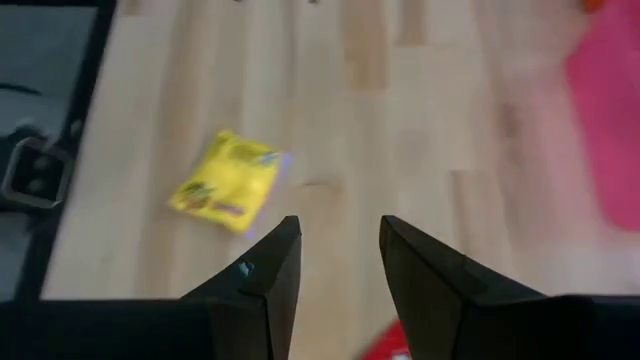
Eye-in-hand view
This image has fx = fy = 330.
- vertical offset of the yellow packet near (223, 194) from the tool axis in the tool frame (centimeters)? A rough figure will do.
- down by 4 centimeters
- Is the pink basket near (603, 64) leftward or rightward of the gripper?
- right
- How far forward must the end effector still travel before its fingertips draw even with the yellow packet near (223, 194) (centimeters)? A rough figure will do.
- 13 centimeters
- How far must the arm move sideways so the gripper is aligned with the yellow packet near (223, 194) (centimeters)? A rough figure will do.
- left by 8 centimeters
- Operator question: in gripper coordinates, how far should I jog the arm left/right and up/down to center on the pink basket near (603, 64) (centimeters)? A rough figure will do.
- right by 21 centimeters and up by 5 centimeters
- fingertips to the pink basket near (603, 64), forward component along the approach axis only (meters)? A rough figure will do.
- 0.17 meters
